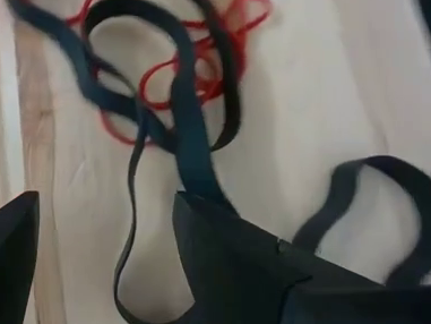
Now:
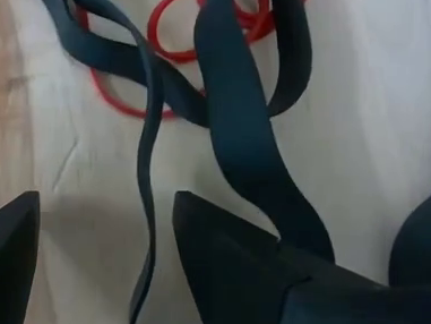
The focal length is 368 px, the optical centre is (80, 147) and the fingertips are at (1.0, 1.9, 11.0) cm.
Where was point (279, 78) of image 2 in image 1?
[225, 125]
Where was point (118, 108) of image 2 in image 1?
[115, 136]
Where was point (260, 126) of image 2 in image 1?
[209, 155]
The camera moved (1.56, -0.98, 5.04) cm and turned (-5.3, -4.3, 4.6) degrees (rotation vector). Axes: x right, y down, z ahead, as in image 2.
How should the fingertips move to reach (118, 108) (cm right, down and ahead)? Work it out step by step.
Match in image 1: (115, 136)
Lens distortion: small
With the camera's turn undone = (115, 136) rotated by (5.3, 4.3, -4.6) degrees = (141, 98)
Parallax in x = 141 - 118 = 23 px
Pixels from centre = 141 - 80 = 61 px
Depth = (focal length * move right - pixels from centre * move ahead) / parallax = (368 * 1.56 - 61 * 5.04) / 23 = (574.08 - 307.44) / 23 = 266.64 / 23 = 11.6 cm
Right of the camera = (x - centre x) * depth / focal length = (118 - 80) * 11.6 / 368 = 1.2 cm
Down from the camera = (y - centre y) * depth / focal length = (108 - 147) * 11.6 / 368 = -1.2 cm
From the fingertips = (right, down, depth) - fingertips = (1.2, -1.2, 11.6) - (1.0, 1.9, 11.0) = (0.2, -3.1, 0.6) cm
Would the fingertips close on that exact spot? no
